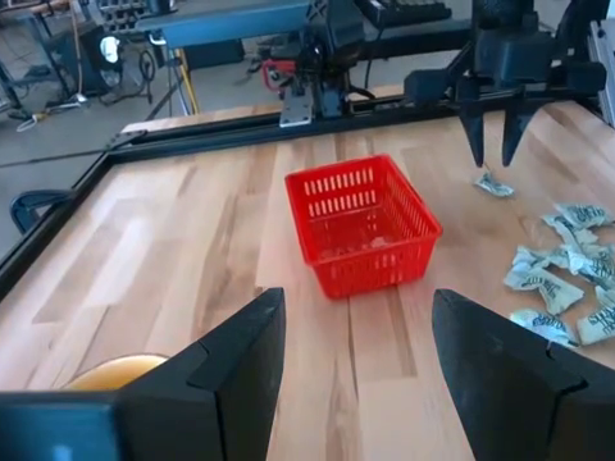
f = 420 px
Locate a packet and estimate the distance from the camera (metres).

(495, 186), 0.45 m

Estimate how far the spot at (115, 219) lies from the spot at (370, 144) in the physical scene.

0.35 m.

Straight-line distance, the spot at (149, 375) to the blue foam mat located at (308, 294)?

I don't see a blue foam mat.

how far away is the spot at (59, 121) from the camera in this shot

3.69 m.

